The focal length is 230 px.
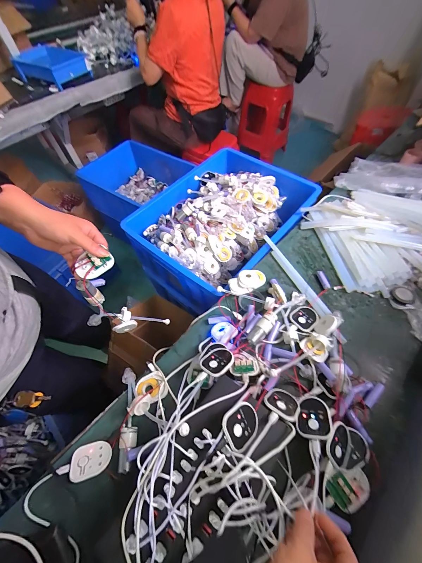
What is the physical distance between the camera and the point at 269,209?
845mm

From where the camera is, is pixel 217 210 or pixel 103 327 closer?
pixel 217 210

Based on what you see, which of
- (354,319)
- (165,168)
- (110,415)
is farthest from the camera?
(165,168)

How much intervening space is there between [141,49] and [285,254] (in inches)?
54.64

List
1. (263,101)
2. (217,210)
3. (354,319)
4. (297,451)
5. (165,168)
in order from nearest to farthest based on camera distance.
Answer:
(297,451) < (354,319) < (217,210) < (165,168) < (263,101)

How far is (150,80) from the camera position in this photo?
114.6 centimetres

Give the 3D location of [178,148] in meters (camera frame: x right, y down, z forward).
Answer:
(-0.207, -0.852, 1.481)

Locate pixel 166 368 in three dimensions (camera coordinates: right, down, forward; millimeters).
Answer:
(-87, 171, 453)

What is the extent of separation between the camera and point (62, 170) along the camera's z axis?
228.9 centimetres

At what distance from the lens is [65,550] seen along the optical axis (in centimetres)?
31.2

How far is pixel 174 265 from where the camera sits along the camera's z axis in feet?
2.065

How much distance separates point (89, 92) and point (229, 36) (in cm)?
141.7

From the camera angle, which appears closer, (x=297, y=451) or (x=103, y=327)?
(x=297, y=451)

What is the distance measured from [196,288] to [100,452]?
39.7 centimetres

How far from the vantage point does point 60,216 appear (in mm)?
336

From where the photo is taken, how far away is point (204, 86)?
1.194 metres

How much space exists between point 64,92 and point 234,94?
1423mm

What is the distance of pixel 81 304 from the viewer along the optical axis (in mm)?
1117

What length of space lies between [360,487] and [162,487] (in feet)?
0.950

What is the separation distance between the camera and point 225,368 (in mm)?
387

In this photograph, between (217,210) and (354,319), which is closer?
(354,319)

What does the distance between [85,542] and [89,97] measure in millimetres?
1605

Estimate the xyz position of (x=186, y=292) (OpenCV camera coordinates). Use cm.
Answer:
(-8.2, 3.7, 77.7)
